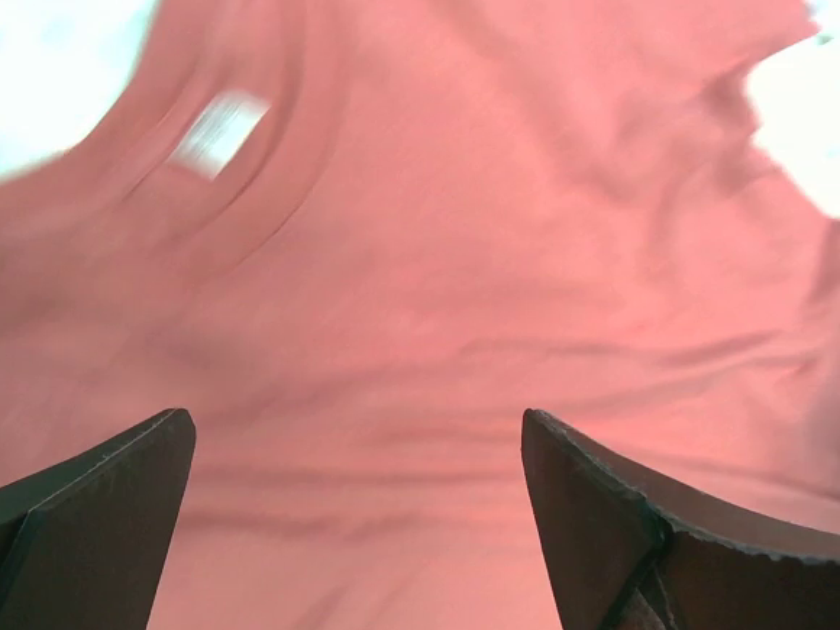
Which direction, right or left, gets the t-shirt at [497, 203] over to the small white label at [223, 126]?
left

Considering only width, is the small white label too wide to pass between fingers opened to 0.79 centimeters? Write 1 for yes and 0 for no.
1

